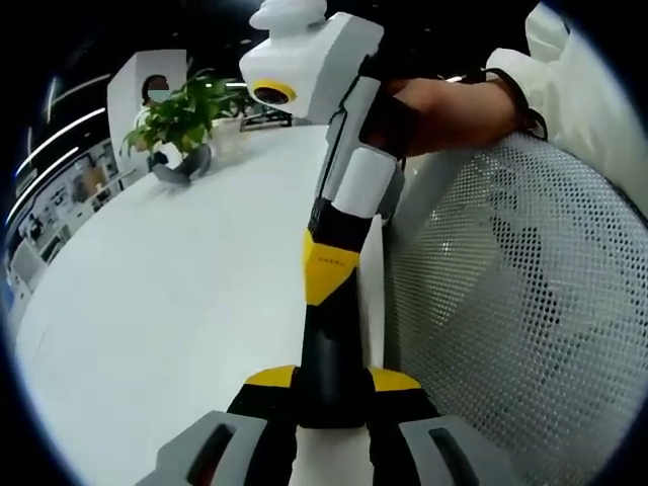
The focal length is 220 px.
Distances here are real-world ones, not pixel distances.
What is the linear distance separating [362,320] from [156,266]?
25.2cm

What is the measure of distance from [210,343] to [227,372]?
0.029m

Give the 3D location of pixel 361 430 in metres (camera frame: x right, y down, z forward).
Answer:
(0.015, 0.097, 0.093)

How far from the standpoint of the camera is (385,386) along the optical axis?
8.1 centimetres

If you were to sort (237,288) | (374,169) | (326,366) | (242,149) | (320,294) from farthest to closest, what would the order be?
(242,149)
(237,288)
(320,294)
(326,366)
(374,169)

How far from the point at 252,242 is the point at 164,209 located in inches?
11.51

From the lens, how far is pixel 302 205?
29.3cm

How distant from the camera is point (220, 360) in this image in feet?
0.410

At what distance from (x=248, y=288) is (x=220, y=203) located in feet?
0.725

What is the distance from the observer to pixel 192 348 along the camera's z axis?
129 millimetres

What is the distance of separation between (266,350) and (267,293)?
5.4cm

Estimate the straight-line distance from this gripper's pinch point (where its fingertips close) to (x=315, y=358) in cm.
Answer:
2.0

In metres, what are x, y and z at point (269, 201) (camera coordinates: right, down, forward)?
(-0.099, -0.089, 0.307)

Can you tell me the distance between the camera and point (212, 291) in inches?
6.85

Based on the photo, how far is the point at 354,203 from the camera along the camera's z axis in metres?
0.089

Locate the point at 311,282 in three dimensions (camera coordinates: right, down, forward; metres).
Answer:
(-0.013, 0.012, 0.117)

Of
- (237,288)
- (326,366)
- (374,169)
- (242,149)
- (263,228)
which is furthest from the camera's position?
(242,149)

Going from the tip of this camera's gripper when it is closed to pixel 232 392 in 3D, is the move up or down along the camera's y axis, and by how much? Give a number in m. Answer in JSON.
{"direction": "down", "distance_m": 0.035}

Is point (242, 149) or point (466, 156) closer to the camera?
point (466, 156)

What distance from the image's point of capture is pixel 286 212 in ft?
0.920

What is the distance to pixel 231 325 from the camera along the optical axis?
14.8 cm

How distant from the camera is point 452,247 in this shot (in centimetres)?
13.8

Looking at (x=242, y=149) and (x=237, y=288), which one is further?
(x=242, y=149)

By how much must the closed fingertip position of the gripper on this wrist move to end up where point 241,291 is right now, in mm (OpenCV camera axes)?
(-80, -24, 51)

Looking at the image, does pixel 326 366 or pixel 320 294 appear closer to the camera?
pixel 326 366

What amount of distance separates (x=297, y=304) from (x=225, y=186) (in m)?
0.341

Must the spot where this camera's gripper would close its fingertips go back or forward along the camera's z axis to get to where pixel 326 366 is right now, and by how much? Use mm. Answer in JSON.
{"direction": "back", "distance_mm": 23}
